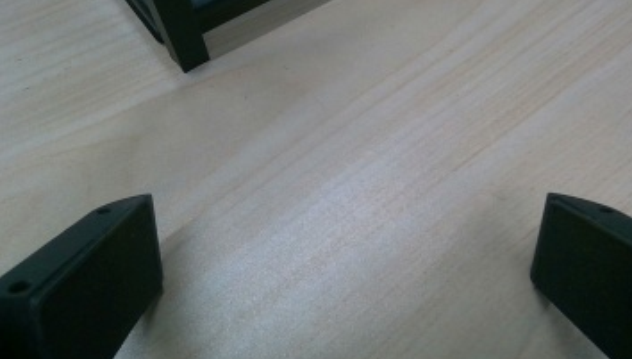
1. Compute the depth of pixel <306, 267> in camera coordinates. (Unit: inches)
Maybe 4.8 inches.
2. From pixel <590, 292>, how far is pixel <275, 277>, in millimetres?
They're about 80 millimetres apart.
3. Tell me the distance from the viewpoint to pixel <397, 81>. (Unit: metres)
Its depth is about 0.158 metres.
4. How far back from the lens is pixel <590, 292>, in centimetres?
The camera is 8.1 centimetres from pixel <590, 292>.
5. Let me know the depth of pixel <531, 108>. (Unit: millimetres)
Somewhere near 153 millimetres.
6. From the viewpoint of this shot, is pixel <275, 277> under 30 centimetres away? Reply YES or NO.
YES
